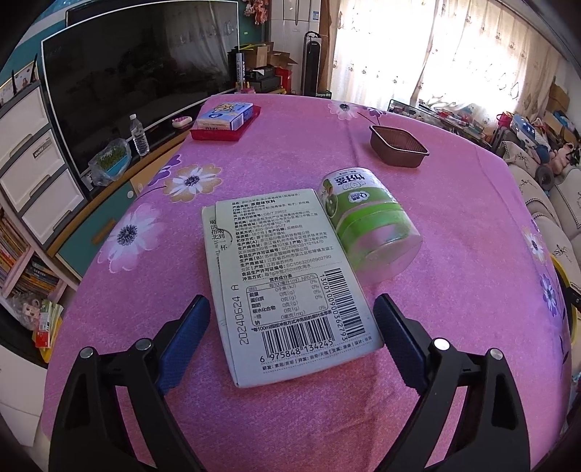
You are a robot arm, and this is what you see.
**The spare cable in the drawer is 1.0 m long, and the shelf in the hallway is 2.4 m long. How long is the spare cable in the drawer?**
The spare cable is 1.0 m long.

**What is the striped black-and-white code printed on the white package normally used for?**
Scanning to identify a product

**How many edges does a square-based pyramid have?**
Eight edges

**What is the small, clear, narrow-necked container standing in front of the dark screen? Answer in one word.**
Bottle

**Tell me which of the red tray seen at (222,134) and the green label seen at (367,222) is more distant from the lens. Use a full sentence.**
Given the red tray seen at (222,134) and the green label seen at (367,222), the farther one from the lens is the red tray.

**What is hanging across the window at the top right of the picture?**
Sheer patterned curtains

